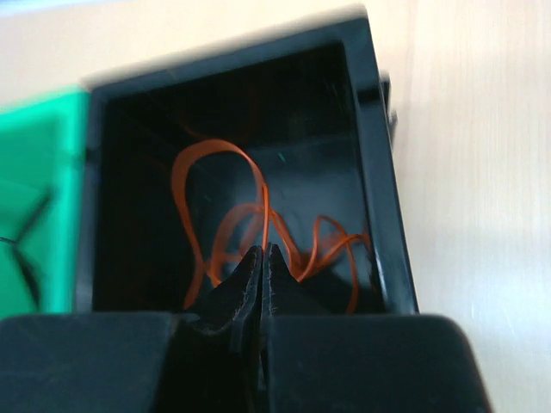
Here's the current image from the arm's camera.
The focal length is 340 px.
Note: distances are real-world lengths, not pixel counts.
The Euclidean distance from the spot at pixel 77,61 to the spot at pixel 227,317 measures 28.5 cm.
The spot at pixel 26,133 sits 16.5 cm from the camera.
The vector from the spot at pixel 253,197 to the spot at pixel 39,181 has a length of 14.8 cm.
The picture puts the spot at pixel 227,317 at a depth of 7.3 cm.
